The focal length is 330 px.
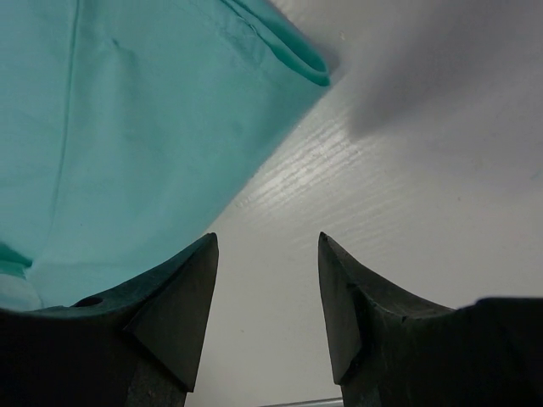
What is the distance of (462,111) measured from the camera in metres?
0.156

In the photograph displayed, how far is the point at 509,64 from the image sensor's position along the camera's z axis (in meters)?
0.140

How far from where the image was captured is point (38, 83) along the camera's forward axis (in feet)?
0.693

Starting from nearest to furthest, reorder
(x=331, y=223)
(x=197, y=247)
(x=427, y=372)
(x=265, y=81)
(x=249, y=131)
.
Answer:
(x=427, y=372) < (x=197, y=247) < (x=265, y=81) < (x=249, y=131) < (x=331, y=223)

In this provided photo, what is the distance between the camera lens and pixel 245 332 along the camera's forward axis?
33.1 centimetres

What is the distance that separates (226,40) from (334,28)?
5.3cm

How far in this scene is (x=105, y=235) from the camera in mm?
291

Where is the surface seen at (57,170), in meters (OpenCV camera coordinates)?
(-0.172, -0.025, 0.257)

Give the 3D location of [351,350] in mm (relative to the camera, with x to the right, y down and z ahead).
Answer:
(17, 35, 79)

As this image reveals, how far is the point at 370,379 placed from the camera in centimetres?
6.7

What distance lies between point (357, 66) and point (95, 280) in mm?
326

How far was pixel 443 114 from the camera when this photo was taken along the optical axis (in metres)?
0.159

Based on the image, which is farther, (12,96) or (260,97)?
(12,96)

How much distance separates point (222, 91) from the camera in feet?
0.593

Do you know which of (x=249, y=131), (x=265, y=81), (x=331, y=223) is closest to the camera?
(x=265, y=81)

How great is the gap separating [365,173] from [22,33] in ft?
0.704

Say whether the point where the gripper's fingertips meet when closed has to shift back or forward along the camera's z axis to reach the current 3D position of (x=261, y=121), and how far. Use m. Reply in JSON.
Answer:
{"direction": "forward", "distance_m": 0.036}

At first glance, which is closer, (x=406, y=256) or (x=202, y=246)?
(x=202, y=246)

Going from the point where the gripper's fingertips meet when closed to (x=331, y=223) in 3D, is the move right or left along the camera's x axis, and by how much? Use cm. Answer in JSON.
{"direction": "right", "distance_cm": 4.0}

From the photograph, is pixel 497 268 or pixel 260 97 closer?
pixel 260 97

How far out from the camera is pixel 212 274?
0.458 feet

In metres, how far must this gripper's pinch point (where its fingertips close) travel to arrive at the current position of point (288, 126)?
0.069

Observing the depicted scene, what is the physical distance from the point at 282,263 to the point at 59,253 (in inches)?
9.24

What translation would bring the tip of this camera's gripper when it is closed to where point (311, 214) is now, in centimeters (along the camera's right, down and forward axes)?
(2.7, -1.0, 6.8)

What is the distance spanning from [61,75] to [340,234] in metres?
0.202

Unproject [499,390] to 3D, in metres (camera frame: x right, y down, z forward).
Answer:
(0.021, 0.018, 0.032)

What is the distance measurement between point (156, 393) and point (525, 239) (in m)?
0.203
